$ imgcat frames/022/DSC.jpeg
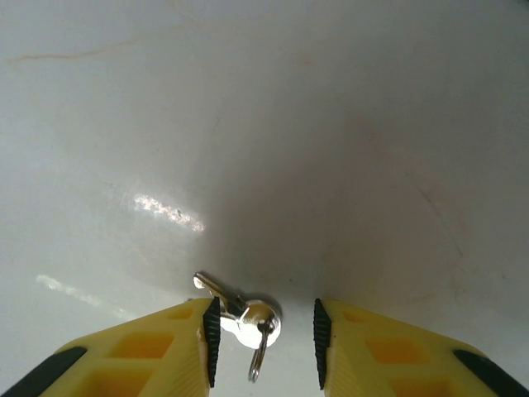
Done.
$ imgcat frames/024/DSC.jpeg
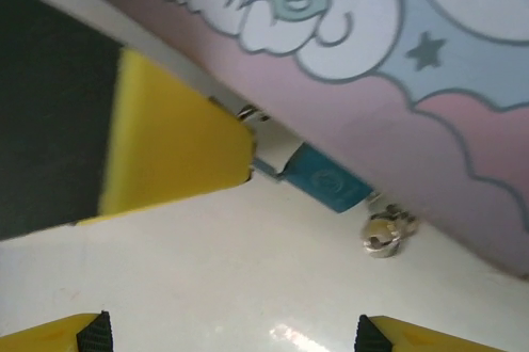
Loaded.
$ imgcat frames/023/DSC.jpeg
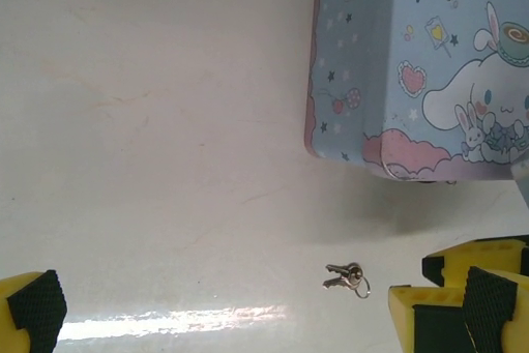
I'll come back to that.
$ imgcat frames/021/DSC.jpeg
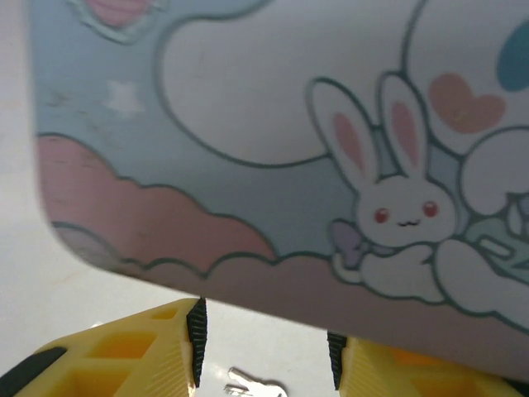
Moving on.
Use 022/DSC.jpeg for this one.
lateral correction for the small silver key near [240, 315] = left 0.8 cm
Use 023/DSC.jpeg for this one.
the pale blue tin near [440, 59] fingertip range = 16.4 cm
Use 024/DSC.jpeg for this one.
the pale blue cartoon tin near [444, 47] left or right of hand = right
